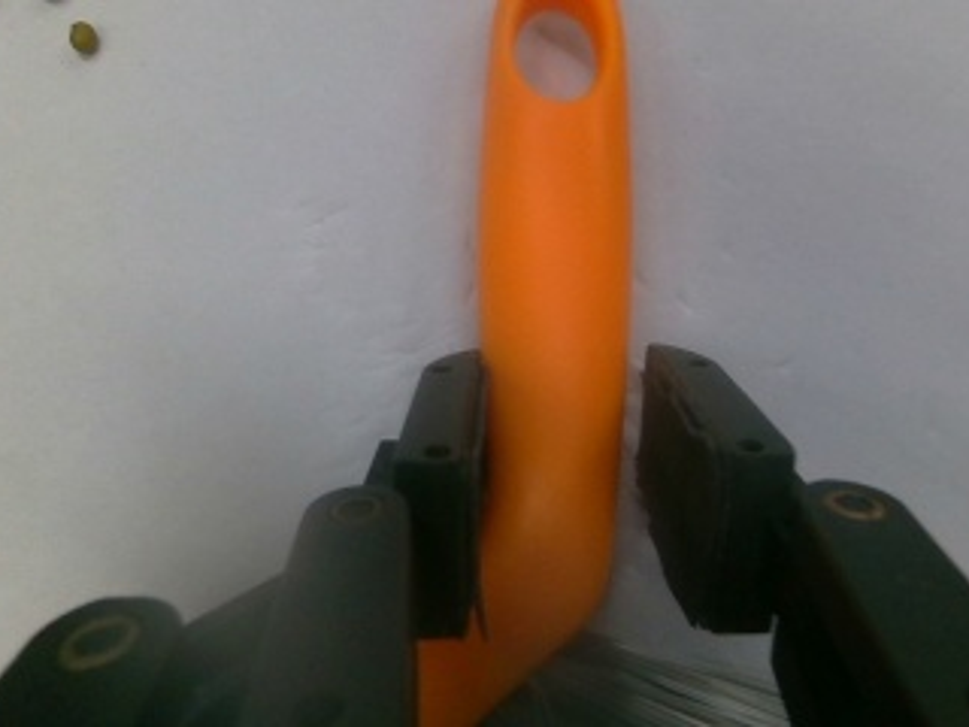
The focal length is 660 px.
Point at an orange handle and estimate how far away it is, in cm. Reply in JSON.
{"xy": [555, 143], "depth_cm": 9.4}
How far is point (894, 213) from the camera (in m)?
0.117
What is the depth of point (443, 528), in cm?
7.0
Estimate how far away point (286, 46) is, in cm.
12.0
